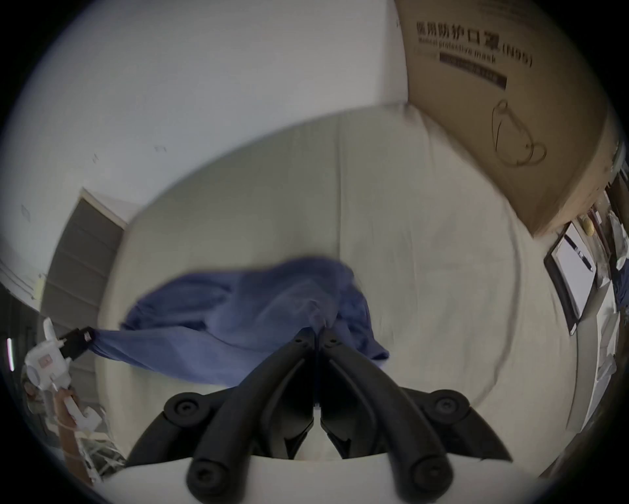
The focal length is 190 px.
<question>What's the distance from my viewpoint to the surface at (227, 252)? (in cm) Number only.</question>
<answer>30.0</answer>
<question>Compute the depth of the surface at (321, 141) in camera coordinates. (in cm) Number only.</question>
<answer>38.4</answer>
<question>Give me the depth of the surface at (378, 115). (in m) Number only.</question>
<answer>0.393</answer>
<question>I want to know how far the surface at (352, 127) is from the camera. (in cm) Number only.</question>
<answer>38.7</answer>
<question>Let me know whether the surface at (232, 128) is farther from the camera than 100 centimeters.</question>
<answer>No</answer>
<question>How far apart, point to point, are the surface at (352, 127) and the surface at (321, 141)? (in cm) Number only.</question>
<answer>9.3</answer>
